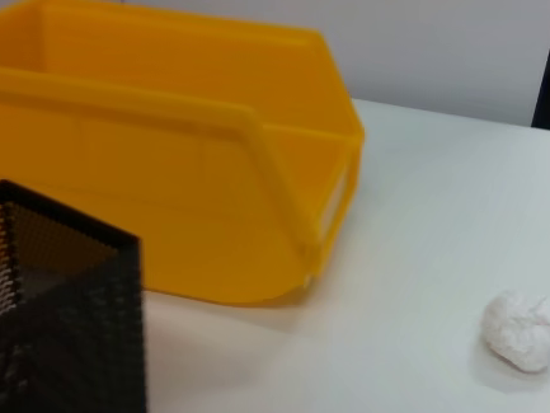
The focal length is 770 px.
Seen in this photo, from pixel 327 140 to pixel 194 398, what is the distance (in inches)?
7.62

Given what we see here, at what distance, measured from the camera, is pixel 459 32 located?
0.696m

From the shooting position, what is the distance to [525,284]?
0.450 meters

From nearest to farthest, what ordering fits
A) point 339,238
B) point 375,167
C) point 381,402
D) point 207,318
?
point 381,402, point 207,318, point 339,238, point 375,167

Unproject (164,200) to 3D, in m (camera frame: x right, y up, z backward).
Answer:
(-0.055, 0.003, -0.386)

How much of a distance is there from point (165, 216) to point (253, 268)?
0.169 feet

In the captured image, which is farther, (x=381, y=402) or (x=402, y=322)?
(x=402, y=322)

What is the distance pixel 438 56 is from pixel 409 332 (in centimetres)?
37.6

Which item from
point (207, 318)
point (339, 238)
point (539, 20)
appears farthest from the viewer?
point (539, 20)

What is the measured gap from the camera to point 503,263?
1.541 ft

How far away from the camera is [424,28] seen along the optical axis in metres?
0.703

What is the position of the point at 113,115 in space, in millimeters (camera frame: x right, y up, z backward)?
(-75, 43, -367)

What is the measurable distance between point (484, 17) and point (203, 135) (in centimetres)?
41.4

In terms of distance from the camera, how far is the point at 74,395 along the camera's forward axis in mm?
254

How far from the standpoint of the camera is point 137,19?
480 millimetres

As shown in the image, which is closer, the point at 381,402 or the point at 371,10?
the point at 381,402

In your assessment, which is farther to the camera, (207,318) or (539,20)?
(539,20)

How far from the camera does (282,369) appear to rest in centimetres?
37.3

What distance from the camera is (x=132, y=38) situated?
1.592 ft

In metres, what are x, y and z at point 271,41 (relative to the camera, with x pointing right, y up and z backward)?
(-0.002, 0.097, -0.463)

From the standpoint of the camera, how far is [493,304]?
388 mm

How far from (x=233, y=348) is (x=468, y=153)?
314mm

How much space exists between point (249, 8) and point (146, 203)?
39.4 cm
